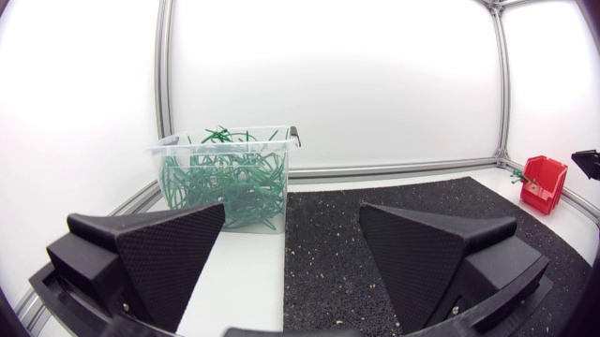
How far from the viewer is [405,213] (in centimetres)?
7.0

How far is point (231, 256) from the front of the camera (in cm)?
30.5

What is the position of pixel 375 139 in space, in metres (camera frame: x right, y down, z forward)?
(0.261, -0.039, 0.623)

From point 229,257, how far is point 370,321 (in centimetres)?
23.0

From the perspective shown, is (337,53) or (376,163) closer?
(337,53)

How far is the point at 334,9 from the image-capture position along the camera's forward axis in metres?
0.522

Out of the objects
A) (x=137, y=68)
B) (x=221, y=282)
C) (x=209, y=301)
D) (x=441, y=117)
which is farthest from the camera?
(x=441, y=117)

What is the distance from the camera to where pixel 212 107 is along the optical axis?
593mm

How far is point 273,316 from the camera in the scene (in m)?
0.193

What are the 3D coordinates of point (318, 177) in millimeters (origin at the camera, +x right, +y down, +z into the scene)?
(78, 71, 604)

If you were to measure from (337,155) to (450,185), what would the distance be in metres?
0.361

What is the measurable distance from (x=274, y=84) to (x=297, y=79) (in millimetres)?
68

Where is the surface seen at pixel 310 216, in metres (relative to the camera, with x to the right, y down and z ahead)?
(0.039, 0.126, 0.403)

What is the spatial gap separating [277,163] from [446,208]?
39.0 cm

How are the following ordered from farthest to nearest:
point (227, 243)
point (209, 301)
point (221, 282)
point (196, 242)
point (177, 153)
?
point (227, 243) → point (177, 153) → point (221, 282) → point (209, 301) → point (196, 242)

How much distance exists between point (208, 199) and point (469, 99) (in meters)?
0.908

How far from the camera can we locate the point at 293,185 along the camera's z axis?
0.587 meters

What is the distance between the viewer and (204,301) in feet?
0.680

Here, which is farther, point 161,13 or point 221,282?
point 161,13

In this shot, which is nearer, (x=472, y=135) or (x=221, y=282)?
(x=221, y=282)

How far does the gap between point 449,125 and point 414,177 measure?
249 mm

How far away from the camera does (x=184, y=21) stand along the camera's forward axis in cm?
52.0

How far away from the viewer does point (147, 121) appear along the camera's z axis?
501 millimetres
